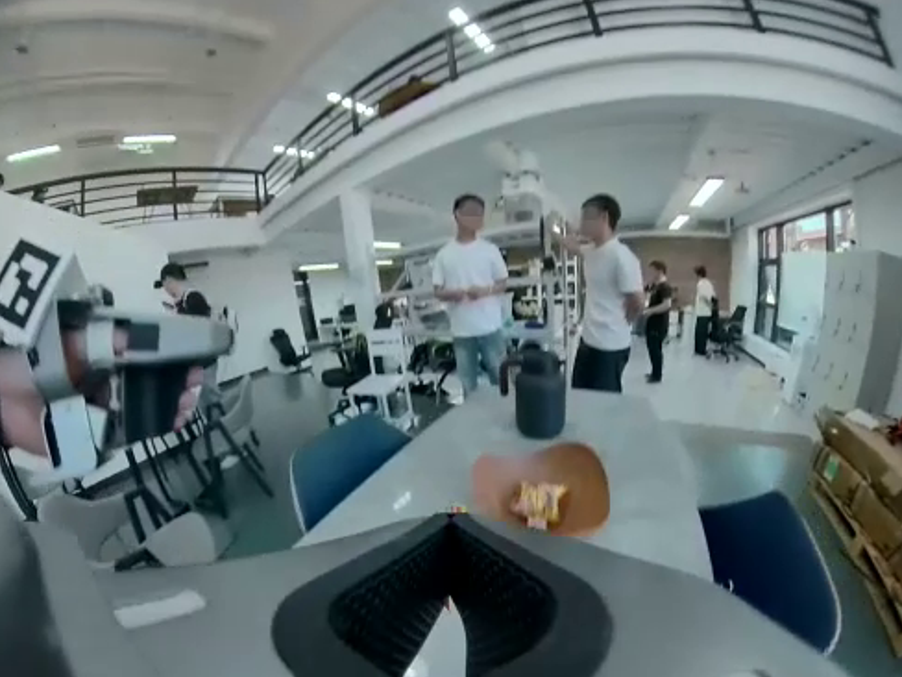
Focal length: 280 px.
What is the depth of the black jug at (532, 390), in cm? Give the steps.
Real size: about 23.2 cm
Endpoints: (532, 348), (532, 437)
Size in the image = 437 - 348 = 89 px
Distance from the camera = focal length * real size / size in the image = 280 * 23.2 / 89 = 73.0 cm
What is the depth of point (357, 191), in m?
2.667
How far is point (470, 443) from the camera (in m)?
0.747
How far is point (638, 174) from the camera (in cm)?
279.7
